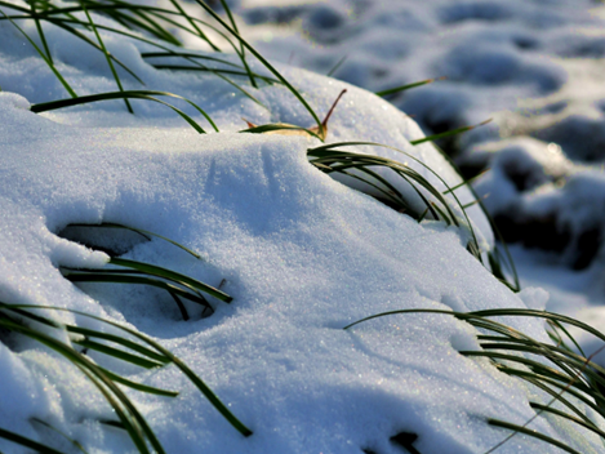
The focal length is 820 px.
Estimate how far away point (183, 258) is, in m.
0.585
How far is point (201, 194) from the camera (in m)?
0.614
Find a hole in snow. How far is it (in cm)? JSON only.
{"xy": [145, 274], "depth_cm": 56.9}
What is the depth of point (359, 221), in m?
0.644
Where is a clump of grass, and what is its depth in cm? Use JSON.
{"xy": [413, 196], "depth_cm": 73.5}
